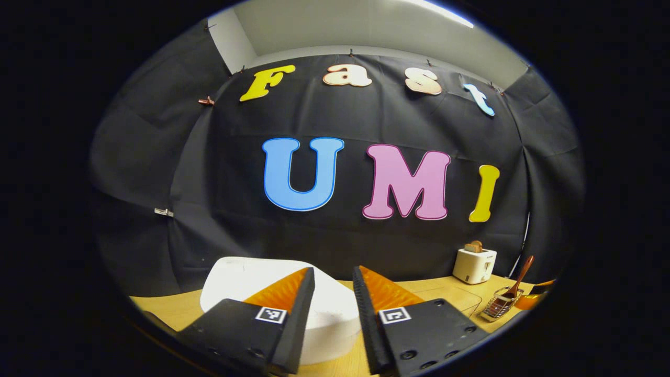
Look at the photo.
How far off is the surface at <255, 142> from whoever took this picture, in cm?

62.9 cm.

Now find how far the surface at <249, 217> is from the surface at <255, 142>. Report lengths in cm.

36.2 cm.

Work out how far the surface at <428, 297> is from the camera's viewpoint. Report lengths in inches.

17.3 in.

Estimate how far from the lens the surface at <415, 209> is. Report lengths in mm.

558 mm.

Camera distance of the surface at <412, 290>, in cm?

52.7 cm.

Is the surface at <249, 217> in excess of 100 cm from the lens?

No.

